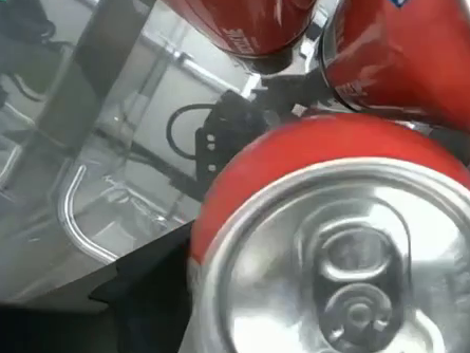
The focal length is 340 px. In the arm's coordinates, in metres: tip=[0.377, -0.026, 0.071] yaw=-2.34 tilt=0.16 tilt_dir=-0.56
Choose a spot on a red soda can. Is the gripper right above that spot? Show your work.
Red soda can: at (354, 254)
Going straight down, the gripper lands at: (318, 228)
Offset right in the picture: about 0.004 m
Offset up in the picture: about 0.012 m (measured in the arm's xy plane; from this camera angle, the point appears below the landing spot)
Picture right, in the arm's axes = (cos(yaw), sin(yaw)) = (cos(-2.34), sin(-2.34)) = (-0.696, -0.718)
Picture up, in the arm's axes = (-sin(yaw), cos(yaw)) = (0.718, -0.696)
Move = offset right * picture right + offset up * picture up = 0.004 * (-0.696, -0.718) + 0.012 * (0.718, -0.696) = (0.006, -0.011) m
Target = tip + move = (0.377, -0.026) + (0.006, -0.011) = (0.383, -0.037) m
Distance to move = sqrt(0.006^2 + (-0.011)^2) = 0.013 m
Lined up (within 0.02 m)? 0.013 < 0.02, so yes
